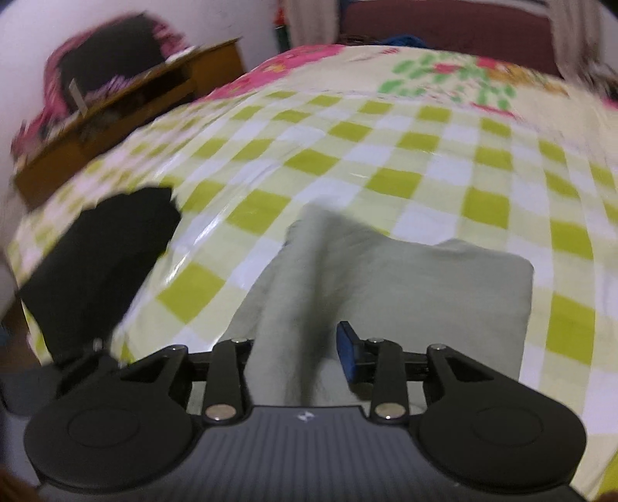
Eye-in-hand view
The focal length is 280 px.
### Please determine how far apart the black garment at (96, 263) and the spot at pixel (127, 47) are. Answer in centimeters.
Best guess: 159.3 cm.

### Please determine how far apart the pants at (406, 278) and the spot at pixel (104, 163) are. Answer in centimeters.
Best guess: 82.0 cm.

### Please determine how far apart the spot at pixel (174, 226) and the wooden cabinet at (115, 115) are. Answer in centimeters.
Best guess: 116.8 cm.

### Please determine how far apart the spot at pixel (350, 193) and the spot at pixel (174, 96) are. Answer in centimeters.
Best guess: 129.6 cm.

